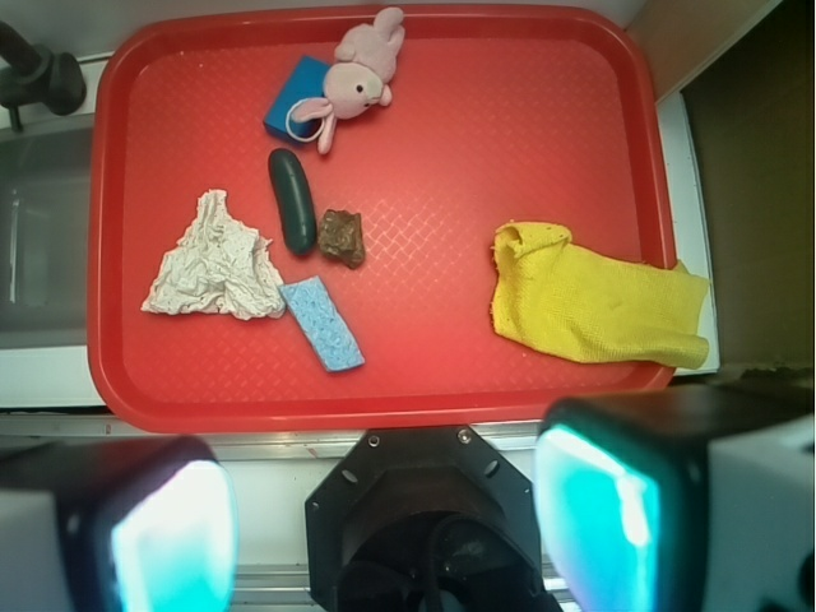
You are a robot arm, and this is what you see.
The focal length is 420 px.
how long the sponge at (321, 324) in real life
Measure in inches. 2.6 inches.
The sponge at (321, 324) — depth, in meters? 0.277 meters.
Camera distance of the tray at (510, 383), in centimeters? 28.7 centimeters.
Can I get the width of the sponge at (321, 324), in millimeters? 27 millimeters.
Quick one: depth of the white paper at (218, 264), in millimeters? 275 millimeters.
